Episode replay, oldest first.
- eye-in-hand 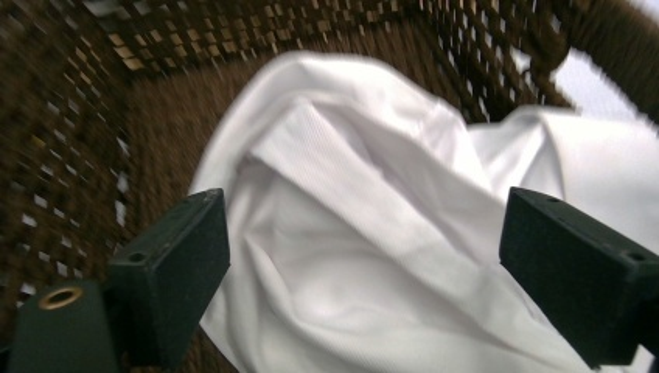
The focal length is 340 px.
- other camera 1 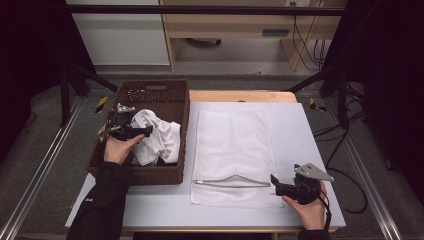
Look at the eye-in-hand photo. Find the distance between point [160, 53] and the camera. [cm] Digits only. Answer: 24.8
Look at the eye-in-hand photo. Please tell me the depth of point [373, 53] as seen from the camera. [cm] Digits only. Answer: 27.7
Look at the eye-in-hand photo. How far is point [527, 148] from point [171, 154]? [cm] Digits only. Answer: 21.5
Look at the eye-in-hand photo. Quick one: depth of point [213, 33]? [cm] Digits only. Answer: 25.0
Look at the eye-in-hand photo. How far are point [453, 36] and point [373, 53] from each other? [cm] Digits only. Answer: 6.2
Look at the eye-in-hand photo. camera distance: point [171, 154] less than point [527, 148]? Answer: No
